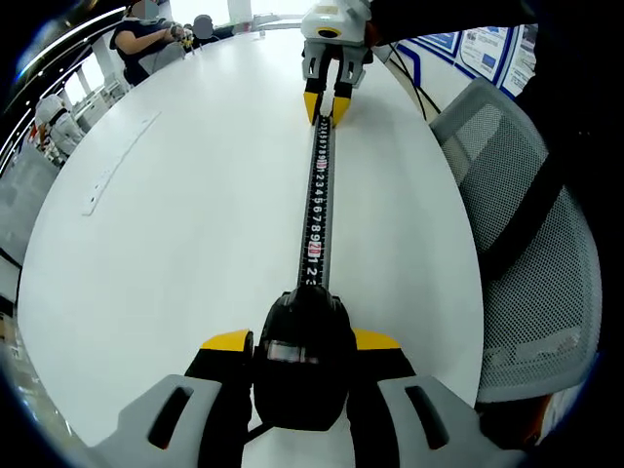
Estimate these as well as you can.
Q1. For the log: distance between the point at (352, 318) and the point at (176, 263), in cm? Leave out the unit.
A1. 18

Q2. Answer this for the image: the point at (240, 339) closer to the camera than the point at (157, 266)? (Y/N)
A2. Y

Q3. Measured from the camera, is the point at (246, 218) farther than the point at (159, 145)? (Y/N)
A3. N

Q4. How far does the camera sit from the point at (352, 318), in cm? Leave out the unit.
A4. 17

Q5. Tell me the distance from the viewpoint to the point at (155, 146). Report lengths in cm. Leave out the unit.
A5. 27

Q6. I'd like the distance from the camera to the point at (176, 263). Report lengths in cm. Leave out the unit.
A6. 18

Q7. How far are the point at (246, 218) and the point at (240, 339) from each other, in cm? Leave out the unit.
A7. 14

